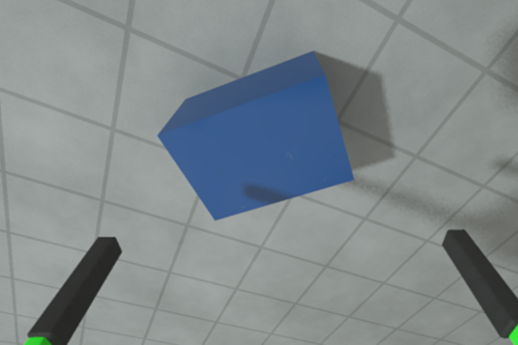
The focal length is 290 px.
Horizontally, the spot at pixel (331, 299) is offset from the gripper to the right.
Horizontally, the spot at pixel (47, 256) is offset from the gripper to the left.
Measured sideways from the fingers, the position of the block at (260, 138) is 0.9 centimeters to the left.
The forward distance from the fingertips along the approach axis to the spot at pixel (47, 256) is 9.7 centimeters.
